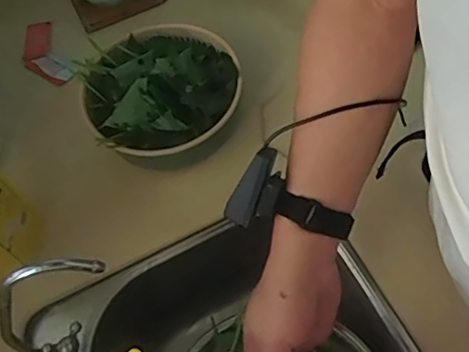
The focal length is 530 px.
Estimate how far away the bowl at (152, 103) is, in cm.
69.8
